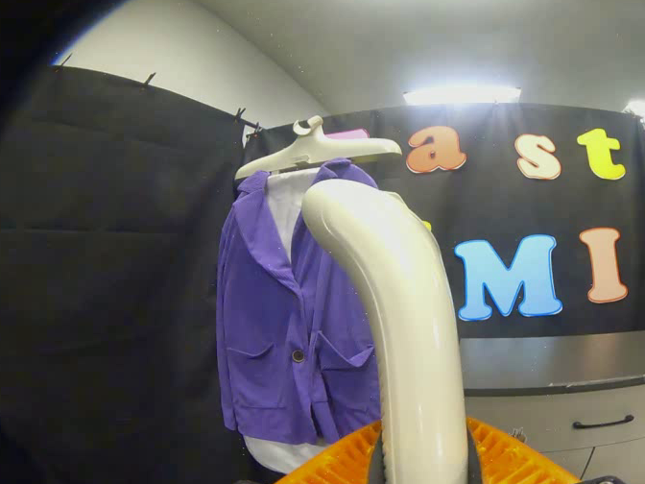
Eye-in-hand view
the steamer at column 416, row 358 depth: 10.2 cm
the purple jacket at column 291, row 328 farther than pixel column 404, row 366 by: 41.6 cm
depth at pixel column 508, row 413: 33.1 cm
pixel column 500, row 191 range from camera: 95.3 cm
